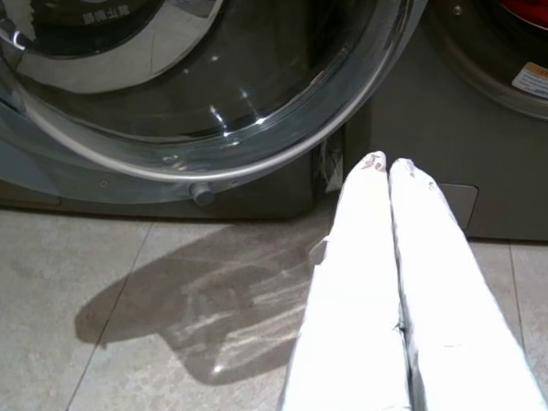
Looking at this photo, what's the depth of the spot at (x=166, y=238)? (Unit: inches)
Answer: Maybe 39.6 inches.
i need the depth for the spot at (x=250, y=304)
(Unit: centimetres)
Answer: The camera is 88.9 centimetres from the spot at (x=250, y=304).
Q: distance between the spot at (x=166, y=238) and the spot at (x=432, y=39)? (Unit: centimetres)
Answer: Best guess: 60.2 centimetres.
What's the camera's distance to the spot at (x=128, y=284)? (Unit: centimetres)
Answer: Roughly 94.4 centimetres from the viewpoint.
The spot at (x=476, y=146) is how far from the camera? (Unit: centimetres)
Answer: 76.0 centimetres, roughly.
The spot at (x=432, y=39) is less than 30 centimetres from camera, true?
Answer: no
